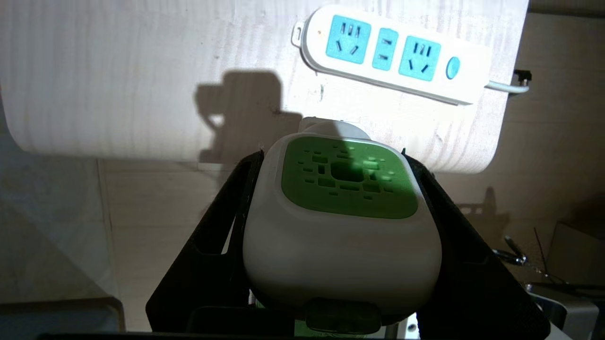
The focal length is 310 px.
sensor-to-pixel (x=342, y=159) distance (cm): 9.1
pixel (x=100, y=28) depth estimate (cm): 24.5
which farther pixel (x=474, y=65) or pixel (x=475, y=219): pixel (x=475, y=219)
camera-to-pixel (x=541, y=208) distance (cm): 126.6
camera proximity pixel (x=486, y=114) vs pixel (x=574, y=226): pixel (x=486, y=114)
